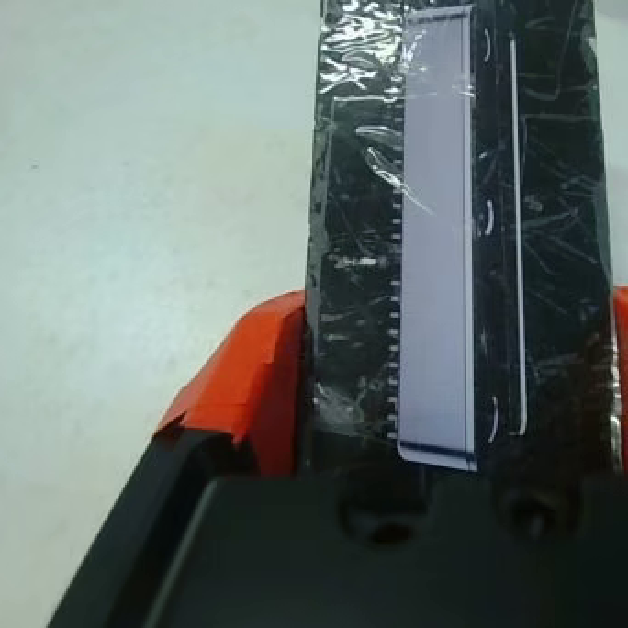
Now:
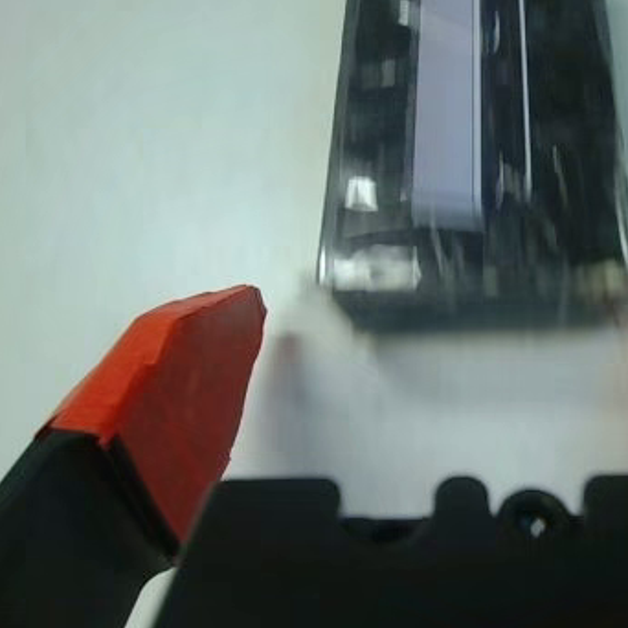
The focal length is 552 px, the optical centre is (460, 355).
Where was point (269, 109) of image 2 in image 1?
[242, 206]
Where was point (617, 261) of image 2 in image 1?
moved
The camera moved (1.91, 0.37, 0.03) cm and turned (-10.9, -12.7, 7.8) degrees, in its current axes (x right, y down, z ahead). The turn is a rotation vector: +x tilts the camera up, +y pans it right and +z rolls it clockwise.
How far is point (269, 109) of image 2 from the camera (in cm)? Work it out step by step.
Same point in image 1: (242, 206)
Lens distortion: small
Corrected for the turn = (242, 206) rotated by (10.9, 12.7, -7.8) degrees = (340, 124)
Shift in x = 340 − 269 = 71 px
Pixels from centre = 340 − 460 = -120 px
Depth = (focal length × move right − pixels from centre × move ahead) / shift = (552 × 1.91 − (-120) × 0.03) / 71 = (1054.32 − (-3.6)) / 71 = 1057.92 / 71 = 14.9 cm
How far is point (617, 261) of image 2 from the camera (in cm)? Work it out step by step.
Same point in image 1: it moved, so can't triangulate
Estimated depth ≈ 10.5 cm
